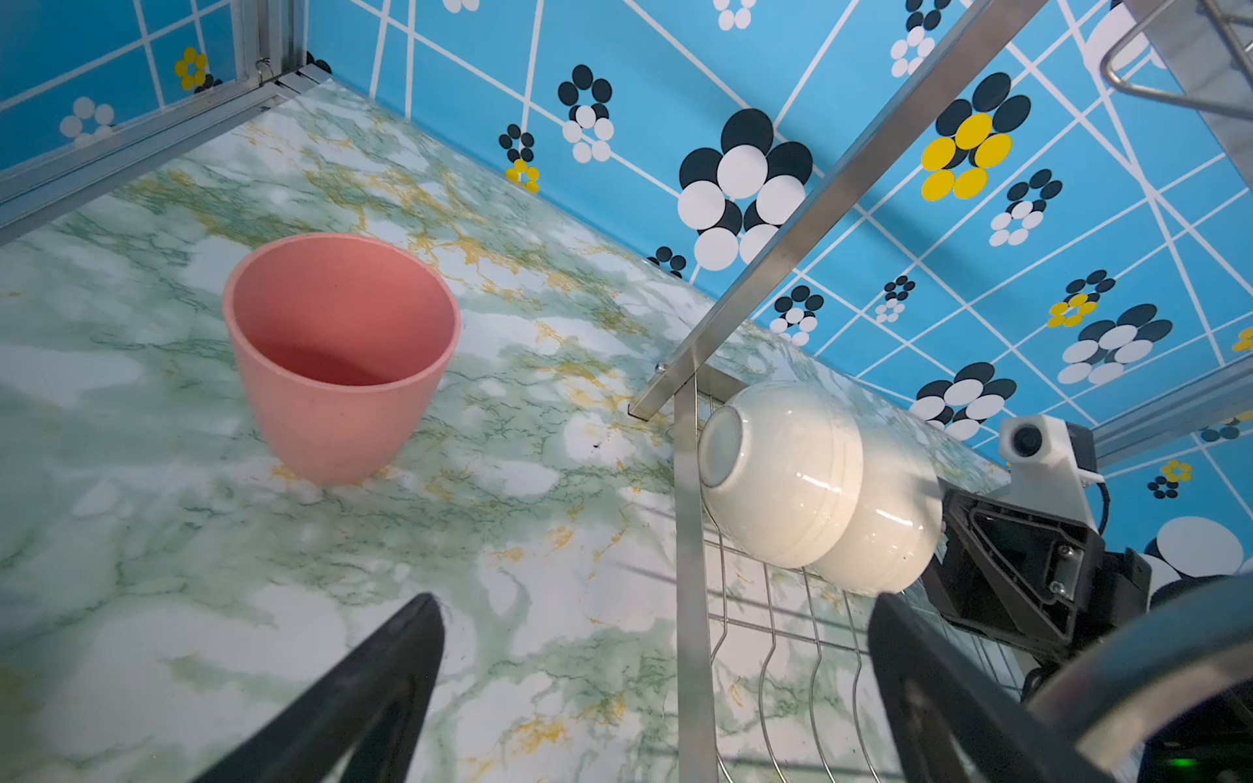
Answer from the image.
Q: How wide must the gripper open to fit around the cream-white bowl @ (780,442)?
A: About 10.8 centimeters
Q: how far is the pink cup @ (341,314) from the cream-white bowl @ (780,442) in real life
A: About 25.9 centimeters
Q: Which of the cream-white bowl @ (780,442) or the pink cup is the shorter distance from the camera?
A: The pink cup
